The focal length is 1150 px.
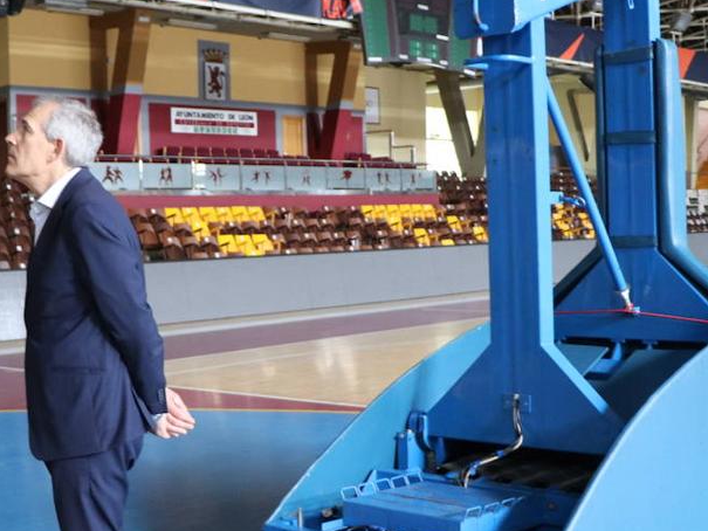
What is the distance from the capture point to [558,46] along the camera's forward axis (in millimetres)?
27745

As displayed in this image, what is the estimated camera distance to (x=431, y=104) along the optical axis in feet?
144

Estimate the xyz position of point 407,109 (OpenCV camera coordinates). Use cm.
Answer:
(171, -507, 3766)

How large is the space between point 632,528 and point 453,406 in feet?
3.39

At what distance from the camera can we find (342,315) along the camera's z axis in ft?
60.3

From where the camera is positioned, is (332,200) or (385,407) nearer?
(385,407)

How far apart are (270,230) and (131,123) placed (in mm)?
6217

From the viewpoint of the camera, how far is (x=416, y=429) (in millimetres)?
5118

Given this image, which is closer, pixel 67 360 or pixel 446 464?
pixel 67 360

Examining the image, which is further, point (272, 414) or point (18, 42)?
point (18, 42)

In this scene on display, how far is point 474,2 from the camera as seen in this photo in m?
4.33

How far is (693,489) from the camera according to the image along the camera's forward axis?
4.50 metres

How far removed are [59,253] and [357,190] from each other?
22.6m

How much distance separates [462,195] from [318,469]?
25453 millimetres

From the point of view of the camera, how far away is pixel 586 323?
215 inches

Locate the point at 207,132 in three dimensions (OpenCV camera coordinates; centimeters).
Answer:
(-374, -340, 2917)

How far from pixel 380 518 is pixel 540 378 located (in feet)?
2.76

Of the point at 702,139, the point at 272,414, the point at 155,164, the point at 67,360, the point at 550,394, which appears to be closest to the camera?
the point at 67,360

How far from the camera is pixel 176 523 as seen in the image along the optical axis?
18.8 ft

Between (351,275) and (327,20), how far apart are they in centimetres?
515

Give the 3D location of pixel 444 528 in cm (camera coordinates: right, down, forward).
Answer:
(32, 95, 422)

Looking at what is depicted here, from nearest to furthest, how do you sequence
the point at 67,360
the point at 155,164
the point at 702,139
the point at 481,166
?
the point at 67,360, the point at 155,164, the point at 481,166, the point at 702,139

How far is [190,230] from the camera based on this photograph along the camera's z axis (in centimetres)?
1969
